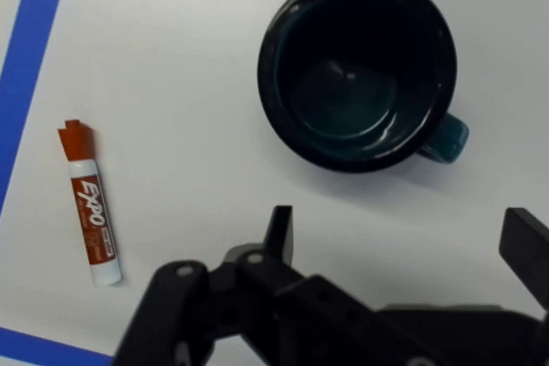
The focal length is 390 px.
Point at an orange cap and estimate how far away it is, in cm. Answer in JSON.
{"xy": [75, 134], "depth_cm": 26.9}
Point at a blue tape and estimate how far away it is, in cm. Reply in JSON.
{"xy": [4, 342], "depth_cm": 29.7}
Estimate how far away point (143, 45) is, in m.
0.273
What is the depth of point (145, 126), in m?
0.280
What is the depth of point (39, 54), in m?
0.269
